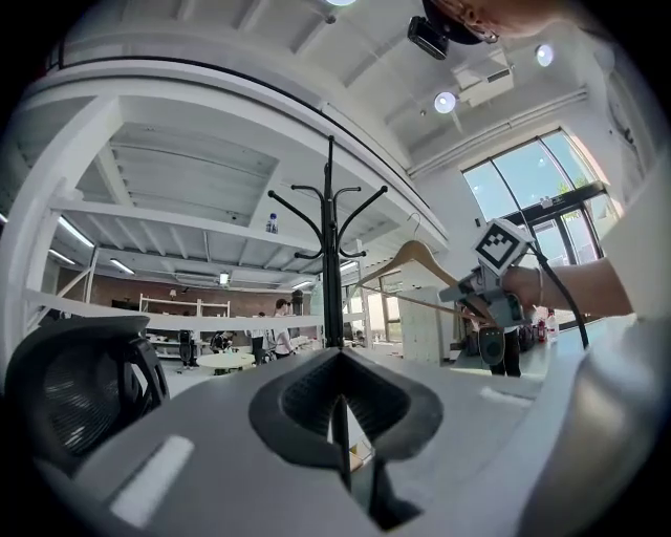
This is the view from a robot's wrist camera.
viewer distance to the rack at pixel (330, 263) (m):
0.4
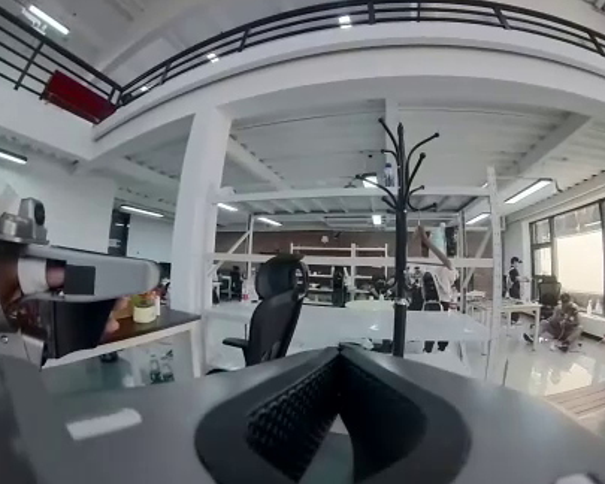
viewer distance to point (541, 350) (m):
2.1
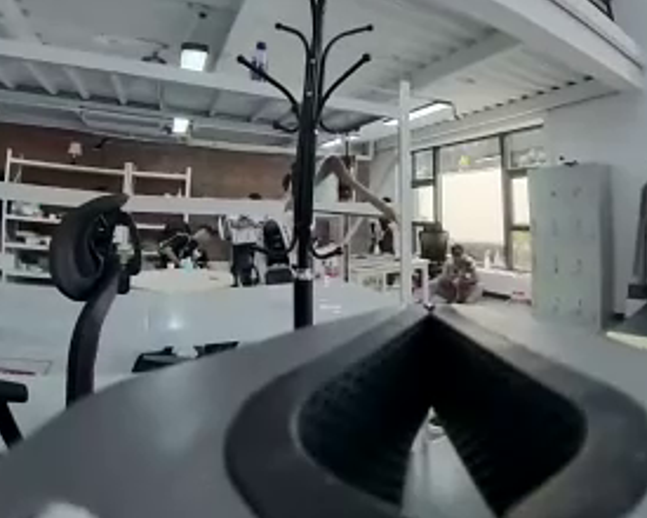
viewer distance to point (177, 180) (m):
5.0
